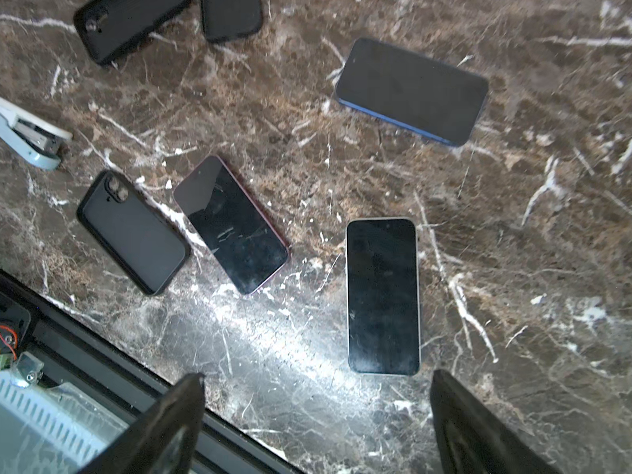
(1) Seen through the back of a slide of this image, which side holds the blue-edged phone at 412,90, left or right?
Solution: Left.
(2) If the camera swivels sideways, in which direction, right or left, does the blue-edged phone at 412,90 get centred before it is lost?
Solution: Right.
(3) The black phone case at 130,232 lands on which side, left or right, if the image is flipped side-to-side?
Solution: Right.
